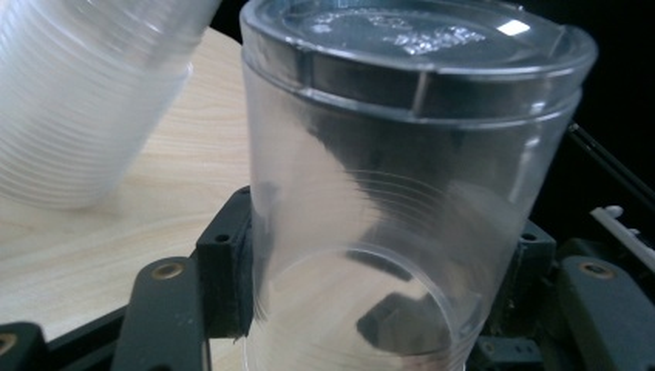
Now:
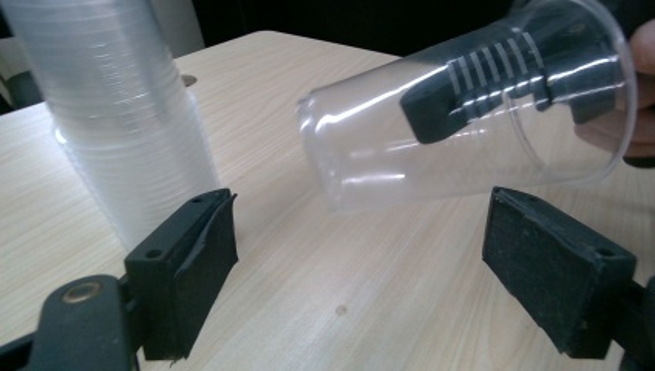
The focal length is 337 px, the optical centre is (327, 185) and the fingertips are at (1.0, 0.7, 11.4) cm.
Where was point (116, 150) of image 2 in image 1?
[78, 47]
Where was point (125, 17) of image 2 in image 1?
out of view
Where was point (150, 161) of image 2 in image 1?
[102, 86]
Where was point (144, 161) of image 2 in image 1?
[94, 79]
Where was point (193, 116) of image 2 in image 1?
[177, 84]
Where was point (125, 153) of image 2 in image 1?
[84, 57]
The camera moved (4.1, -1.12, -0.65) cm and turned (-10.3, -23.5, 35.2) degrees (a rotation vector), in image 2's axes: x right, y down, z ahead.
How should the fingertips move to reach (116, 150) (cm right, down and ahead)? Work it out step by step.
In image 1: (78, 47)
Lens distortion: small
With the camera's turn undone = (78, 47) rotated by (10.3, 23.5, -35.2) degrees = (195, 121)
Disparity in x = 195 - 116 = 79 px
Pixels from centre = 195 - 327 = -132 px
Depth = (focal length × move right - pixels from centre × move ahead) / disparity = (337 × 4.1 - (-132) × (-0.65)) / 79 = (1381.7 - 85.8) / 79 = 1295.9 / 79 = 16.4 cm
Right of the camera = (x - centre x) × depth / focal length = (116 - 327) × 16.4 / 337 = -10.3 cm
Down from the camera = (y - centre y) × depth / focal length = (150 - 185) × 16.4 / 337 = -1.7 cm
Offset = (right, down, depth) - fingertips = (-10.3, -1.7, 16.4) - (1.0, 0.7, 11.4) = (-11.3, -2.4, 5.0) cm
Would the fingertips close on that exact spot? no
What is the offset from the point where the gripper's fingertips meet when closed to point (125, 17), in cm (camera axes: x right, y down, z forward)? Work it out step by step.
In image 1: out of view, so can't triangulate
Depth by eye ≈ 14.6 cm
Right of the camera ≈ -8.9 cm
Down from the camera ≈ -7.4 cm
Offset = (right, down, depth) - fingertips = (-8.9, -7.4, 14.6) - (1.0, 0.7, 11.4) = (-9.9, -8.1, 3.2) cm
Would the fingertips close on that exact spot? no
